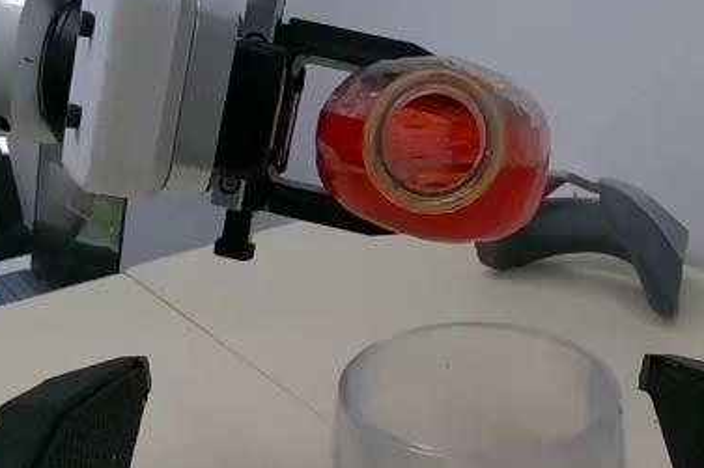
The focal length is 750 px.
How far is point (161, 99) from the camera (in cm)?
18.1
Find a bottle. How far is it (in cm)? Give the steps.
Pixel: (430, 142)
Edge pixels: (318, 150), (548, 150)
Size in the image = 548 − 318 = 230 px
True size ≈ 6.2 cm
Depth = focal length × true size ÷ size in the image = 750 × 6.2 ÷ 230 = 20.2 cm
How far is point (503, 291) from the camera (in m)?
0.615
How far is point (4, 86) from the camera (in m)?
0.225
